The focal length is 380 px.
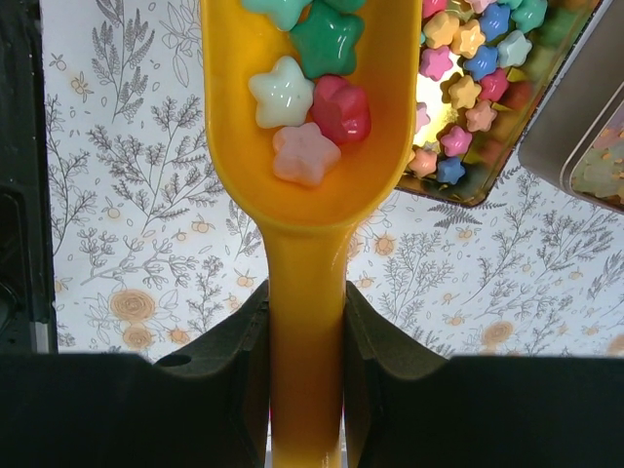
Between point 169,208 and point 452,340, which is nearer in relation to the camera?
point 169,208

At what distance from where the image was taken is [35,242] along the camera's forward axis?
305 mm

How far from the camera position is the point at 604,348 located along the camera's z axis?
1.668 feet

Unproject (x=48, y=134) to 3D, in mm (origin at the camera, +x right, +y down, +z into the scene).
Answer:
(-185, -73, 265)

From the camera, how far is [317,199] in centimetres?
11.0

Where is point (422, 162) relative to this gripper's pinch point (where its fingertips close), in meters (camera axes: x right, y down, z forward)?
(0.088, -0.079, 0.152)

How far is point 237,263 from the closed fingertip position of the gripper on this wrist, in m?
0.21

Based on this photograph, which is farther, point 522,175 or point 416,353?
point 522,175

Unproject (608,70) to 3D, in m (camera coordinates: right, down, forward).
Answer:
(0.211, -0.119, 0.270)

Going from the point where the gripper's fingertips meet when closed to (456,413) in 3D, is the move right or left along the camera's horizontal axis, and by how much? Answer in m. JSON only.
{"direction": "right", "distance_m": 0.016}

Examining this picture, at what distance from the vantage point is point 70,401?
3.1 cm

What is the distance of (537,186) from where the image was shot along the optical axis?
35.4 cm

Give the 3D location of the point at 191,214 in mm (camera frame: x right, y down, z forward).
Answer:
(-99, -19, 314)

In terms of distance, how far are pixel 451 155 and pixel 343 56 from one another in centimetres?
21.7

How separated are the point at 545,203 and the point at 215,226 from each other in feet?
1.02

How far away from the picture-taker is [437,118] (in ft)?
0.98

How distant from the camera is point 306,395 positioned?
0.367ft

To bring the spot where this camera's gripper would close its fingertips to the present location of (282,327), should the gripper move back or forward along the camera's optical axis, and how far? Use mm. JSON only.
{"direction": "back", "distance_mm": 41}

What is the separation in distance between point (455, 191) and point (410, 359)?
26.1 centimetres

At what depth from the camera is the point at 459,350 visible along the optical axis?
0.46 meters

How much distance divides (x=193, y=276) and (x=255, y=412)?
280 mm

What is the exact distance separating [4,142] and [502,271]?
451 mm

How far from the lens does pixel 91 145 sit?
0.896 ft

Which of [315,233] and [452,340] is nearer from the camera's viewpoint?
[315,233]

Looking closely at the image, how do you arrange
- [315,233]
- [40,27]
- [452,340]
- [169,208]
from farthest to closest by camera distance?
[452,340], [169,208], [40,27], [315,233]

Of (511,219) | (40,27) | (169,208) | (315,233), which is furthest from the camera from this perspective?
(511,219)

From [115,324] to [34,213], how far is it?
0.408ft
